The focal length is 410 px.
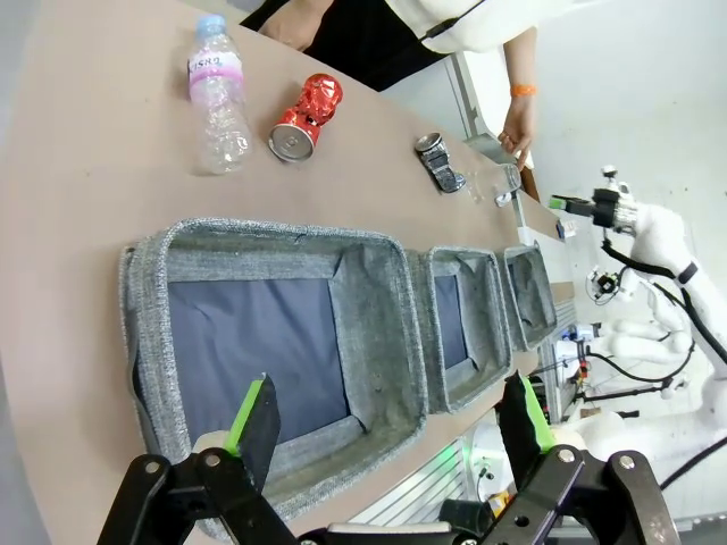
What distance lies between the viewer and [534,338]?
2.971 feet

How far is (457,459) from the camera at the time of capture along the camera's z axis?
0.94 m

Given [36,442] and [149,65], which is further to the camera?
[149,65]

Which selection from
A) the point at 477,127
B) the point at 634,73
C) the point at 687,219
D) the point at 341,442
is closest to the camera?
the point at 341,442

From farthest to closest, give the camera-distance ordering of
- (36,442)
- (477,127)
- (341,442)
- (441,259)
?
(477,127), (441,259), (341,442), (36,442)

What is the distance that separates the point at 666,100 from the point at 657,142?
0.40 metres

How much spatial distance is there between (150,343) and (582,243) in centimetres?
369.2

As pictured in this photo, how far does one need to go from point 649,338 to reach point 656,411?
1.69 m

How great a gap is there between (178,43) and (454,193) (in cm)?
61.5

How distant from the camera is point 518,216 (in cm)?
194.0

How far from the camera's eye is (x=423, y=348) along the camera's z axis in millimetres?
503

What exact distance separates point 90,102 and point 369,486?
51.2cm

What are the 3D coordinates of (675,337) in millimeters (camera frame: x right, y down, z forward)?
(1501, 283, 1586)

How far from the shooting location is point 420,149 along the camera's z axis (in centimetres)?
70.9

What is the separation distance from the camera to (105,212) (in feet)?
0.92

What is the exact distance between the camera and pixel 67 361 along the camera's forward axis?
23.8 centimetres

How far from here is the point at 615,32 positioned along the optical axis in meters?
1.95

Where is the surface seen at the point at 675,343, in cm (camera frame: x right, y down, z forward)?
(150.3, 31.1, 158.6)

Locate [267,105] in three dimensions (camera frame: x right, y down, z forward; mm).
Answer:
(-115, -203, 441)

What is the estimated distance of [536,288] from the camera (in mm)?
1001

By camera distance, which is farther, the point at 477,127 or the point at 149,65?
the point at 477,127

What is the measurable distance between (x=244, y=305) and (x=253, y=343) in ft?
0.12

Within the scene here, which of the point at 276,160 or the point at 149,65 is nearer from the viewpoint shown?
the point at 149,65
